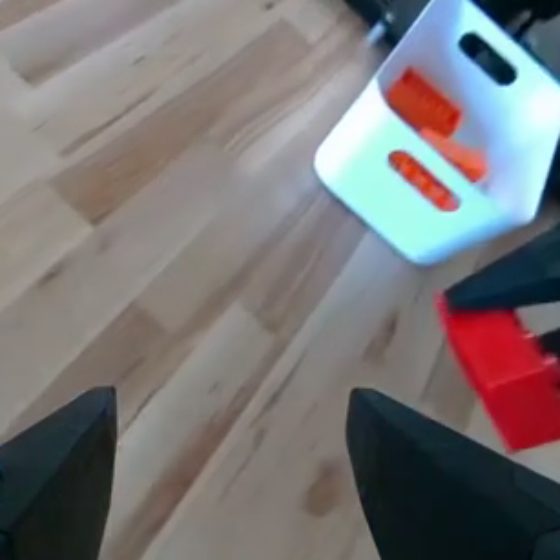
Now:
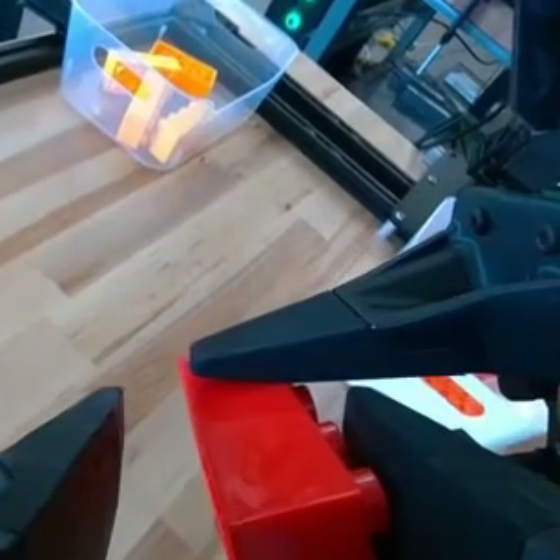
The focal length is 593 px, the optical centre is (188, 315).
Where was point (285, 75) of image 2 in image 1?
out of view
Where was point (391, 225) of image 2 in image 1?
[380, 28]
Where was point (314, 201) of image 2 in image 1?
[298, 1]
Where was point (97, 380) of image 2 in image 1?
[65, 173]
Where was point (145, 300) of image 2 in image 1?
[116, 93]
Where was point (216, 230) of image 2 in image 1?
[192, 25]
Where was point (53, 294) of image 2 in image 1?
[16, 84]
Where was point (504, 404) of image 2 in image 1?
[482, 194]
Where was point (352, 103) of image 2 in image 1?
out of view
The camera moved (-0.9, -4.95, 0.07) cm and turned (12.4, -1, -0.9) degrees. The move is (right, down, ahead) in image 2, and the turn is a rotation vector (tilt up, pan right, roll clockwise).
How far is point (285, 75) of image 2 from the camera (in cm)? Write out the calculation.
Match in image 1: out of view, so can't triangulate
Estimated depth ~ 63.6 cm
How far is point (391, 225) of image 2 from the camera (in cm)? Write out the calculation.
Match in image 1: (380, 28)
Lens distortion: small
Without the rotation = (380, 28) rotated by (-12.4, 1, 0.9) degrees = (380, 175)
Shift in y = 175 - 225 = -50 px
Pixels from centre = 175 - 315 = -140 px
Depth = (focal length * move down - pixels from centre * move ahead) / shift = (593 * (-4.95) - (-140) * 0.07) / (-50) = (-2935.35 - (-9.8)) / (-50) = -2925.55 / (-50) = 58.5 cm
